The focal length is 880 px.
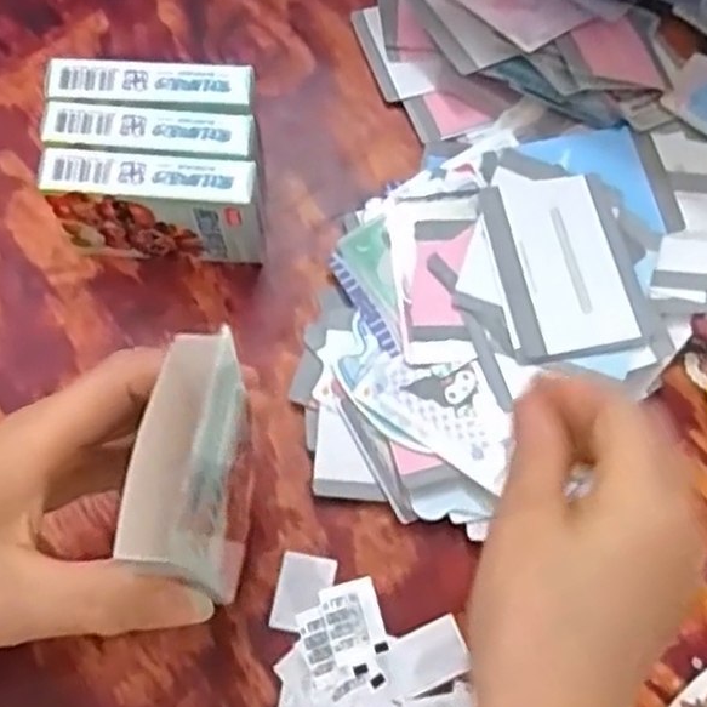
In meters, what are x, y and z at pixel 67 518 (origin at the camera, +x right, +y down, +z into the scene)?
(-0.110, 0.063, 0.345)

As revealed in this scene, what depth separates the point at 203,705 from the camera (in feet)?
1.209

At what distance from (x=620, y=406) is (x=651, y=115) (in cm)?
21.0

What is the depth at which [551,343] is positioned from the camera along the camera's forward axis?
39.7cm

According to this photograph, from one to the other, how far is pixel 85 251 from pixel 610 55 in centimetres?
28.4

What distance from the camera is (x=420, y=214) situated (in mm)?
426

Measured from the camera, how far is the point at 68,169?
1.239 feet

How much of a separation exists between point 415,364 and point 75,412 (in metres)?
0.166

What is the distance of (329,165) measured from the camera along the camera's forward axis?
0.457 meters

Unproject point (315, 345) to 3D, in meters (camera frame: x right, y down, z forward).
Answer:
(-0.018, -0.004, 0.417)

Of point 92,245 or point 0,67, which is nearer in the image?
point 92,245

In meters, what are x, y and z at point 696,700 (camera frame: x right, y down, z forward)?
(0.143, 0.144, 0.371)

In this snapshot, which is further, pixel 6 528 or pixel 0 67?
pixel 0 67

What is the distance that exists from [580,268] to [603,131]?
8.4 centimetres

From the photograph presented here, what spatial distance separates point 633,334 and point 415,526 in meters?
0.133

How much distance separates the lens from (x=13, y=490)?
0.278 metres

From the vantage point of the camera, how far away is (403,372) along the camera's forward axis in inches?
15.85

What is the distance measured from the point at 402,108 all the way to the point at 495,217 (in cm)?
9.2

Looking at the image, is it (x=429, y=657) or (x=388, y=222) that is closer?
(x=429, y=657)

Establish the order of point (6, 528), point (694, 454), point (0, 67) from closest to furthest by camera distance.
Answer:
point (6, 528) → point (694, 454) → point (0, 67)

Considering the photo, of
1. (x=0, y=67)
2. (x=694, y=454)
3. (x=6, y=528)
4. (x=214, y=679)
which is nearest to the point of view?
(x=6, y=528)

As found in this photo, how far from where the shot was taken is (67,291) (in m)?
0.431

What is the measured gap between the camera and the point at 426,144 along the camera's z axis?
0.461 m
